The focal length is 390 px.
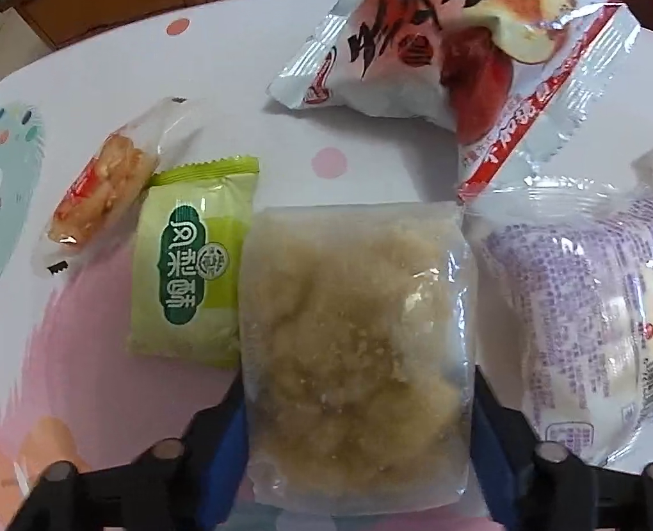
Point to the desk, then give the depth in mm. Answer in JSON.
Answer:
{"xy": [228, 65], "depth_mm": 150}

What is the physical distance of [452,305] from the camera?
90 millimetres

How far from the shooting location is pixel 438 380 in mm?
89

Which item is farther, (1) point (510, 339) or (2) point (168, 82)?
(2) point (168, 82)

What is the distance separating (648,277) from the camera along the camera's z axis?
0.279ft

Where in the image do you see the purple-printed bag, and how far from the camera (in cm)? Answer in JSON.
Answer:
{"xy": [580, 302], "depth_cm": 8.8}

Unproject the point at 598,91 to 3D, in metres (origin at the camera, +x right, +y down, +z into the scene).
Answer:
(0.085, -0.056, 0.094)

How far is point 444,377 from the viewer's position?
0.294ft

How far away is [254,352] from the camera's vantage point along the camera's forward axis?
0.098 meters

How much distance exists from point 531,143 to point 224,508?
0.126m

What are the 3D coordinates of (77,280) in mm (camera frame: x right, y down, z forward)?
(-102, 5, 138)

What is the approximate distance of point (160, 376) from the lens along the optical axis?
0.127 m

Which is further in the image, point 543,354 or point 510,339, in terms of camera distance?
point 510,339

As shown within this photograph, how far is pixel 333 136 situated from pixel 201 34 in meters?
0.089

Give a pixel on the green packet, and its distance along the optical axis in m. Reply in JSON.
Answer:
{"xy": [191, 257], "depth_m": 0.117}

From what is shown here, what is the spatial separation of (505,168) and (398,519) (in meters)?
0.117

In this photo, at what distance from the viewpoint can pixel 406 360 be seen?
0.090 meters

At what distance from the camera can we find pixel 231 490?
82mm

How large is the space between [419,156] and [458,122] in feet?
0.105

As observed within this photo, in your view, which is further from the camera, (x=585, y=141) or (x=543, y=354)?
(x=585, y=141)

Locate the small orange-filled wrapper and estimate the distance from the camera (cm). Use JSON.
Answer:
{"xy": [107, 189], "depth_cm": 11.3}
